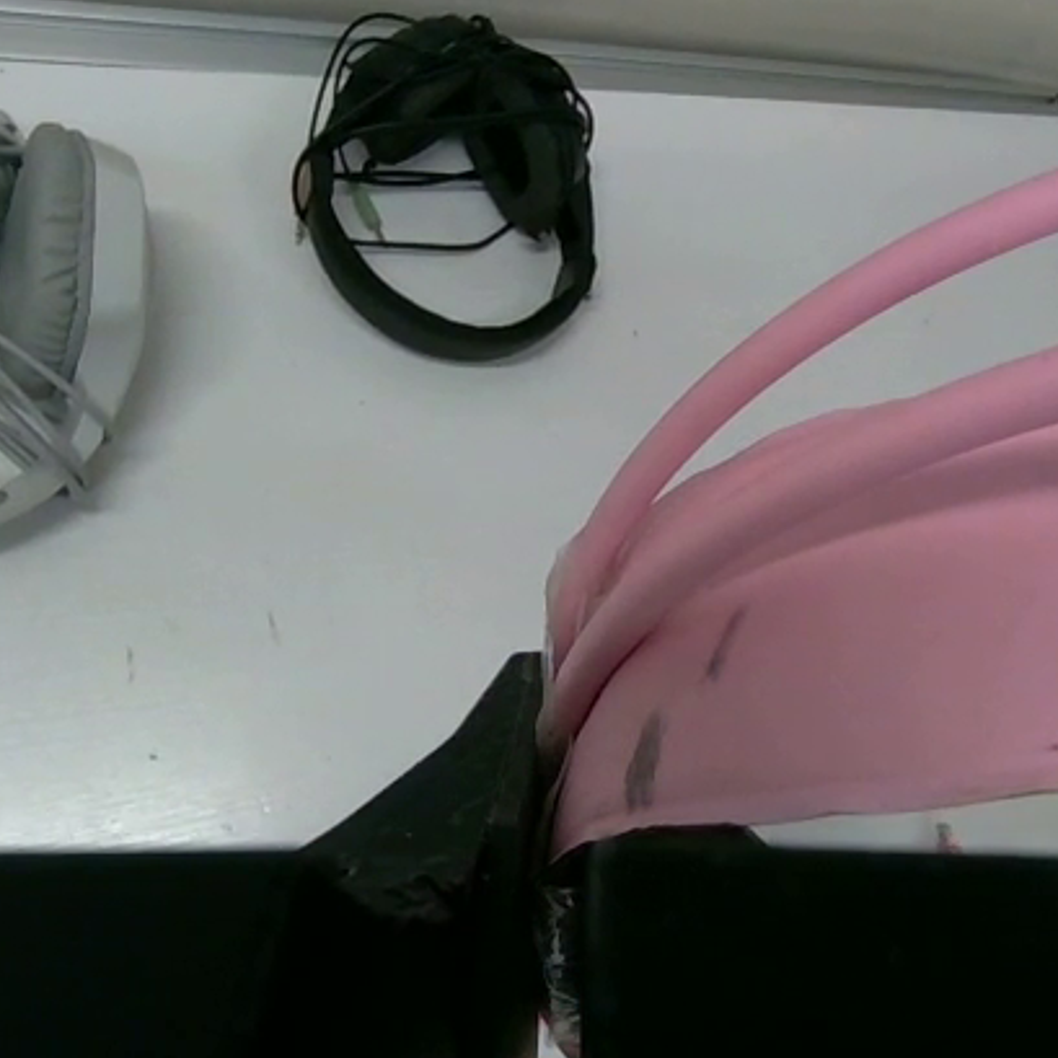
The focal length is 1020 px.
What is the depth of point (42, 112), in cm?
51.4
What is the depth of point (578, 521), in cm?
55.8
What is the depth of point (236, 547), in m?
0.49
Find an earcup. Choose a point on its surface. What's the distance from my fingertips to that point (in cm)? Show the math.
Where the fingertips would meet: at (579, 687), depth: about 14.9 cm
Earcup: at (42, 278), depth: about 40.1 cm
Forward = object depth - fingertip depth = 40.1 - 14.9 = 25.2 cm
Right of the fingertips: about -22.4 cm
Down from the fingertips: about -13.4 cm
Distance = sqrt(forward^2 + right^2 + down^2) = sqrt(25.2^2 + (-22.4)^2 + (-13.4)^2) = 36.3 cm
